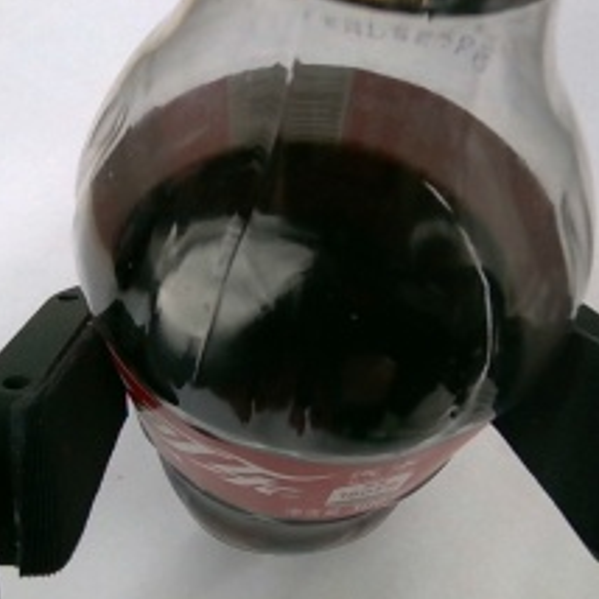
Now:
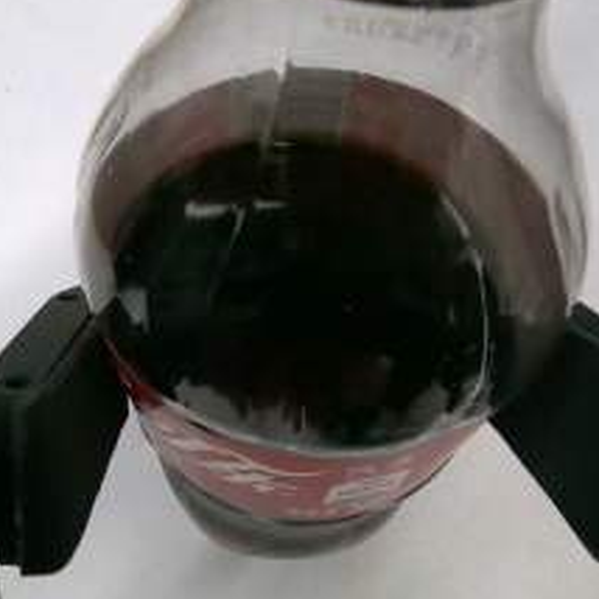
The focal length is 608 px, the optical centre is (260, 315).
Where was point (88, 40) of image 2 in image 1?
[47, 49]
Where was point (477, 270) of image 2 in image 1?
on the gripper
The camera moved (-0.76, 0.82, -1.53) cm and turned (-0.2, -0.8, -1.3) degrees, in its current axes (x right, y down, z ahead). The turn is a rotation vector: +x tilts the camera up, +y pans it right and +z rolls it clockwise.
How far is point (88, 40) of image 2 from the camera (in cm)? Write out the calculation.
Match in image 1: (47, 49)
Lens distortion: small
Without the rotation = (47, 49) rotated by (0.2, 0.8, 1.3) degrees = (62, 43)
Shift in x = 62 - 88 = -26 px
Pixels from centre = 62 - 260 = -198 px
Depth = (focal length * move right - pixels from centre * move ahead) / shift = (608 * (-0.76) - (-198) * (-1.53)) / (-26) = (-462.08 - 302.94) / (-26) = -765.02 / (-26) = 29.4 cm
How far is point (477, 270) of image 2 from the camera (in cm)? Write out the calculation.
Match in image 1: it moves with the camera, so can't triangulate
Depth by eye ≈ 7.4 cm
